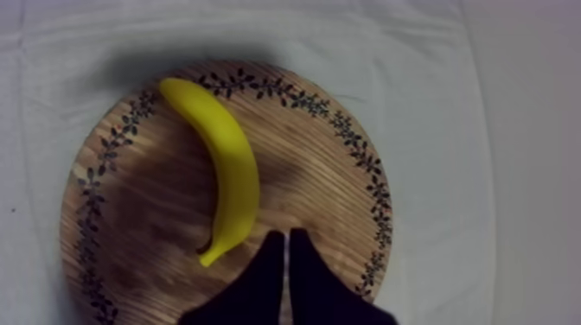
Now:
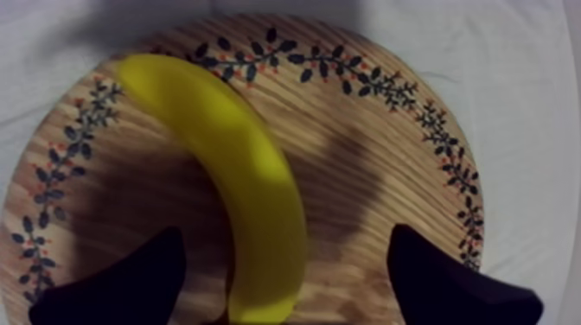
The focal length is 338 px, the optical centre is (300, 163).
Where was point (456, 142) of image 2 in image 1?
[360, 137]
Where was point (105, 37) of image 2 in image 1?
[147, 68]
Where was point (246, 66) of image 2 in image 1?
[226, 89]
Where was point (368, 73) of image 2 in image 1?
[297, 94]
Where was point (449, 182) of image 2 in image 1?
[357, 164]
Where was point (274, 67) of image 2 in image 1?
[242, 90]
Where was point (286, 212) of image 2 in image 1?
[246, 162]
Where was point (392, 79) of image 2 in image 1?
[312, 98]
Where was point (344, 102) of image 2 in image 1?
[282, 111]
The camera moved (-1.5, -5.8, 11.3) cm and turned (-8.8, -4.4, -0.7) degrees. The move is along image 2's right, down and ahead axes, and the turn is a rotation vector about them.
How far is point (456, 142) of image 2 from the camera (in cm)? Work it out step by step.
Match in image 1: (360, 137)
Lens distortion: too large to triangulate
Estimated depth ≈ 19.2 cm
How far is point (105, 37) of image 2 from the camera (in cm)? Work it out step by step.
Match in image 1: (147, 68)
Lens distortion: too large to triangulate
Estimated depth ≈ 12.7 cm
